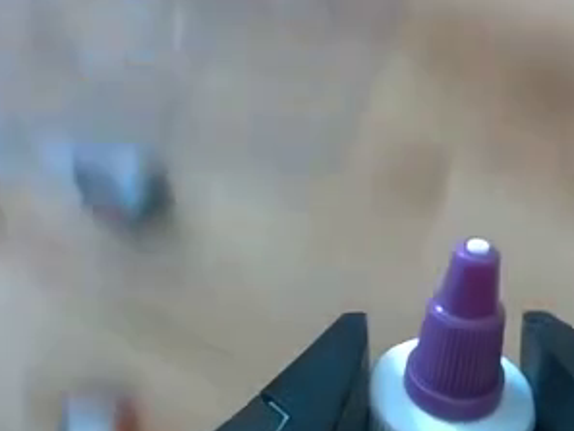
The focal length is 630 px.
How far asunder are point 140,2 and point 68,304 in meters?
0.110

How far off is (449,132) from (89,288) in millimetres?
136

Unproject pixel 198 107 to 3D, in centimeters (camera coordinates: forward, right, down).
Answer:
(22.8, -2.9, -3.7)

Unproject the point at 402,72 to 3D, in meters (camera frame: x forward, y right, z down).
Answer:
(0.203, 0.038, -0.046)

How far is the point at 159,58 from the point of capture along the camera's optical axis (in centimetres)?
23.5

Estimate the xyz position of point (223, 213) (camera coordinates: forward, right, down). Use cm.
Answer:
(22.0, -2.0, 0.0)

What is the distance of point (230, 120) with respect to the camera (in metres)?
0.223

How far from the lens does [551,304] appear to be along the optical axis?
0.585 feet

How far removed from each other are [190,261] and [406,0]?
11.3 centimetres

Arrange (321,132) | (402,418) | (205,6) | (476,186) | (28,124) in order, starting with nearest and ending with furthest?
1. (402,418)
2. (476,186)
3. (321,132)
4. (205,6)
5. (28,124)

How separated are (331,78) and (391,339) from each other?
88mm

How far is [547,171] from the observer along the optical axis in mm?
183

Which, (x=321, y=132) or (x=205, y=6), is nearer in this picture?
(x=321, y=132)

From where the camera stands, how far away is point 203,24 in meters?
0.231

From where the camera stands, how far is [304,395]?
0.245 feet

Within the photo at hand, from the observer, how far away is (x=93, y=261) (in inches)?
9.27

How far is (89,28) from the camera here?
24.7cm

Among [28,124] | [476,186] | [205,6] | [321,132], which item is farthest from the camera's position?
[28,124]

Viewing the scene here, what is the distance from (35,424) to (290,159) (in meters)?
0.130

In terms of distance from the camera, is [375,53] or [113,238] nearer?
[375,53]

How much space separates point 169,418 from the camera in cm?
21.8

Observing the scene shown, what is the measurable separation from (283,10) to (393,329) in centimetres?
11.4

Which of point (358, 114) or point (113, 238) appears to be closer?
point (358, 114)
